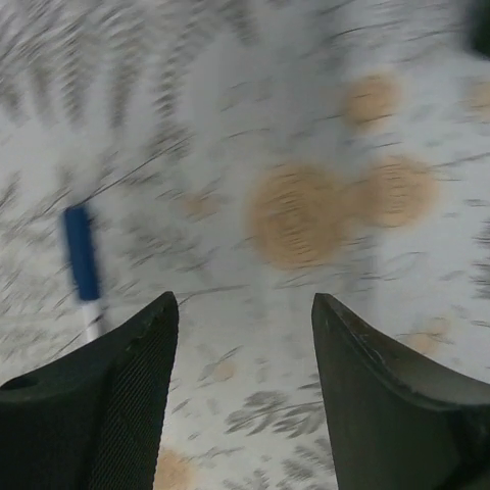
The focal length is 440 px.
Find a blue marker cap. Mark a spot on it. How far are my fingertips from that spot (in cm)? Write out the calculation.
Where the fingertips would meet: at (246, 304), depth ≈ 14.9 cm
Blue marker cap: at (78, 224), depth ≈ 18.9 cm
Forward = object depth - fingertip depth = 18.9 - 14.9 = 4.0 cm
Right of the fingertips ≈ -7.3 cm
Down from the fingertips ≈ -2.9 cm
Distance = √(forward² + right² + down²) = √(4.0² + (-7.3)² + (-2.9)²) = 8.8 cm
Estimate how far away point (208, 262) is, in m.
0.19
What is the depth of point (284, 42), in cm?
17.6
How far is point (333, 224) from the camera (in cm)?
18.7
